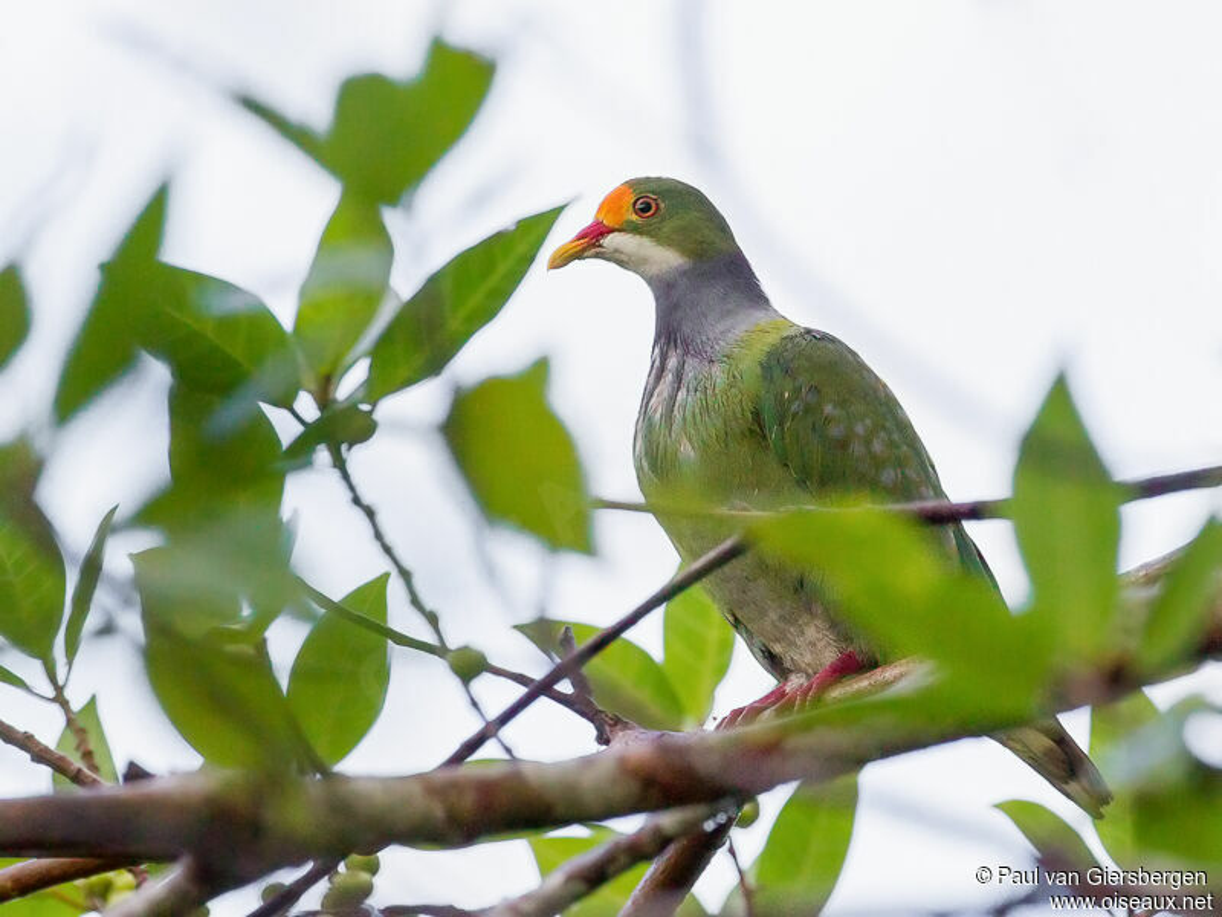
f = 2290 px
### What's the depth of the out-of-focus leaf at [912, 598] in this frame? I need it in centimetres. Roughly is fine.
about 49 cm

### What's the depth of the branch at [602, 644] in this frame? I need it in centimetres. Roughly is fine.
about 63 cm

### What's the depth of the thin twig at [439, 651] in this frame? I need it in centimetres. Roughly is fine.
about 64 cm

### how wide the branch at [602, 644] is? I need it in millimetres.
about 4 mm

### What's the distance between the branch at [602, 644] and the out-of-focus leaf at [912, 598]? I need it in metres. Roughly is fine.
about 0.16 m

